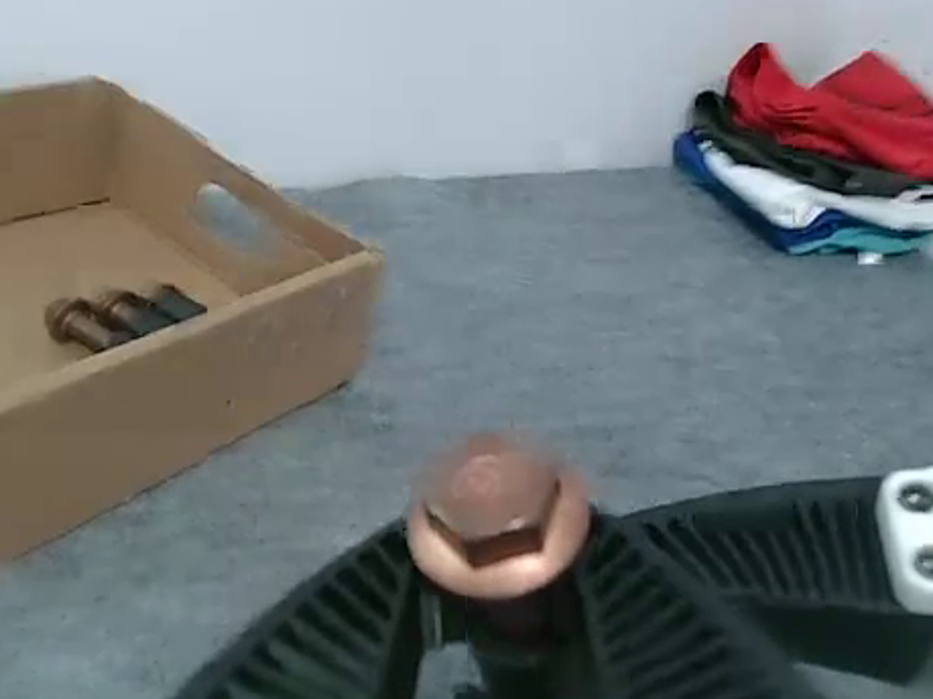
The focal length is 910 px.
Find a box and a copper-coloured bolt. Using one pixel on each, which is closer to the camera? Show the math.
Box: pixel (33, 196), depth ≈ 44.7 cm
Copper-coloured bolt: pixel (499, 519), depth ≈ 11.3 cm
Comparison: 11.3 < 44.7
Answer: copper-coloured bolt
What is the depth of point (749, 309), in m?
0.576
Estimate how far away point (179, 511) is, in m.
0.338
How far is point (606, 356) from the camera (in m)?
0.492
